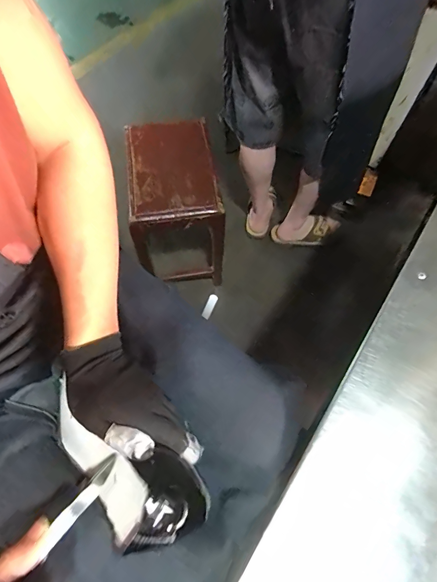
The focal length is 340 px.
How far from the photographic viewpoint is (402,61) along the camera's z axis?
0.82 meters

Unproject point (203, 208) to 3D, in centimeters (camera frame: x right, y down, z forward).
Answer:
(-3.9, -20.8, 88.1)

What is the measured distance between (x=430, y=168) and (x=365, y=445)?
1.30 metres

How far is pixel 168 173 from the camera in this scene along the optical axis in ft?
3.04

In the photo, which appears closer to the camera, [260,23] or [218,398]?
[218,398]

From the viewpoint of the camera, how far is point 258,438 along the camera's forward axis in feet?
1.17

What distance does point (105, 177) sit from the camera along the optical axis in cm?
35.4

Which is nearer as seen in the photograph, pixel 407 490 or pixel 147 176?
pixel 407 490

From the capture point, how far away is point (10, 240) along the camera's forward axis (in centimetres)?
32.0

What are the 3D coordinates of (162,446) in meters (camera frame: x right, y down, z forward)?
(-0.055, 0.152, 0.323)

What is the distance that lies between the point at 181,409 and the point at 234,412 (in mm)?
60

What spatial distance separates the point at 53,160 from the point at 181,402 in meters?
0.28

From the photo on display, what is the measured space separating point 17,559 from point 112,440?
0.341ft

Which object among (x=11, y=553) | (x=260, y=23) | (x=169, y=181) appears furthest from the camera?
(x=169, y=181)

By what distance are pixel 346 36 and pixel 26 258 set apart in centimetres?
67.7

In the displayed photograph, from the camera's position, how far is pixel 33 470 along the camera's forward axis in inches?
13.22

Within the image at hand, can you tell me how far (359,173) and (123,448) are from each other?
3.868 ft

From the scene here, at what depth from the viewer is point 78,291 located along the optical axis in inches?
13.15

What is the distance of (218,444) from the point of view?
1.189 feet

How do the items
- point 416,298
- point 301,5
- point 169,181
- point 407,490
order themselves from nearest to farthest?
point 407,490 → point 416,298 → point 301,5 → point 169,181

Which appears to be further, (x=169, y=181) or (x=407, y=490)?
(x=169, y=181)

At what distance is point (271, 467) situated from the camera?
1.133 ft

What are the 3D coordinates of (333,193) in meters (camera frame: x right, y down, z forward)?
(0.435, -0.367, 1.337)
